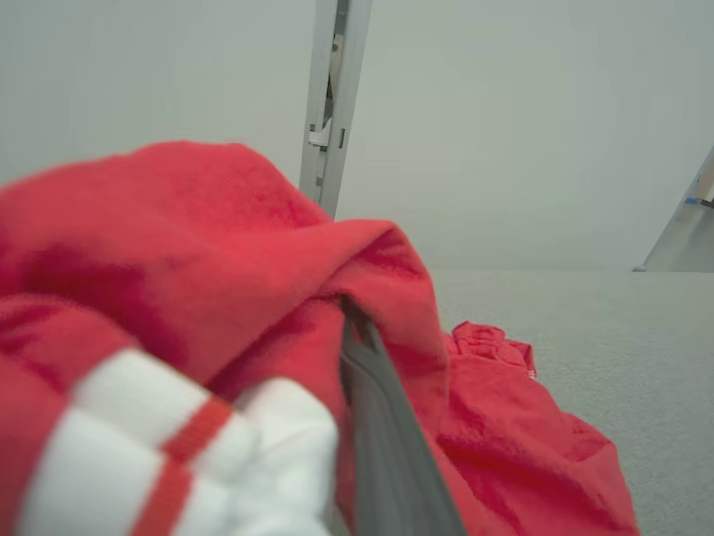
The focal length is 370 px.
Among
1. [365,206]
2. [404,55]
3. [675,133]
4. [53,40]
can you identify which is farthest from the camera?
[675,133]

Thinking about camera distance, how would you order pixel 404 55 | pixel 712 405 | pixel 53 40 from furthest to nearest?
pixel 404 55
pixel 53 40
pixel 712 405

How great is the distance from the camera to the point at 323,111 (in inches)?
25.68

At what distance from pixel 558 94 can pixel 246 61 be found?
0.61m

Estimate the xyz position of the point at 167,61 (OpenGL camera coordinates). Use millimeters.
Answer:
(-293, 322, -532)

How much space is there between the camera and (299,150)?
67.1 centimetres

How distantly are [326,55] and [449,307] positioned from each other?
0.46m

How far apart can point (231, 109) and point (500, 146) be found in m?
0.54

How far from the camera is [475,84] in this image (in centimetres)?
70.3

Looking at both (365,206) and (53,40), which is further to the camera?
(365,206)

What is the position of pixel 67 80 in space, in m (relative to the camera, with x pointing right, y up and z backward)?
(-0.440, 0.288, -0.500)

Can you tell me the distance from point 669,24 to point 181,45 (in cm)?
93.0

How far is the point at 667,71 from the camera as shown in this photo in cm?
80.6

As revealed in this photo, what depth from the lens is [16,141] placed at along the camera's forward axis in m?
0.52

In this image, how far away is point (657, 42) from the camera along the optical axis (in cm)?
76.6

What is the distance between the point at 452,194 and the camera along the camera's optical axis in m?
0.81

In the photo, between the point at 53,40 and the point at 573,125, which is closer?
the point at 53,40

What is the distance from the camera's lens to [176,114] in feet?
1.88

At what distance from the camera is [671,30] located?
760 mm

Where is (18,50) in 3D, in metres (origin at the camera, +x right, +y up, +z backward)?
(-0.490, 0.317, -0.461)

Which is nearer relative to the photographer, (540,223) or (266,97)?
(266,97)

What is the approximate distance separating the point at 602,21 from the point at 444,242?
0.51 meters

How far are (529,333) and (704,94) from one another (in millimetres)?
866
